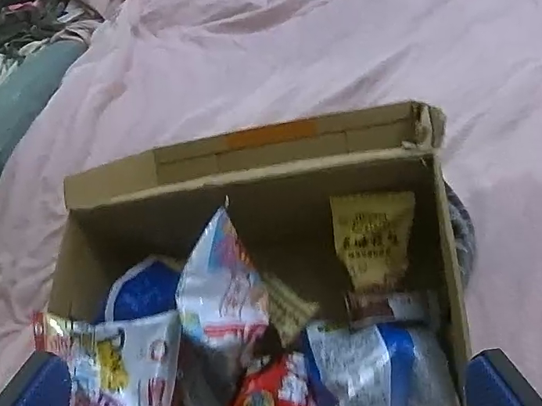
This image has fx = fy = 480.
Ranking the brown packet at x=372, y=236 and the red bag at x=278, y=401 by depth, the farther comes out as the brown packet.
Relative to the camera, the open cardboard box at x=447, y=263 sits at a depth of 26.5 centimeters.
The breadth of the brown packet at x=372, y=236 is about 5.3 centimeters.
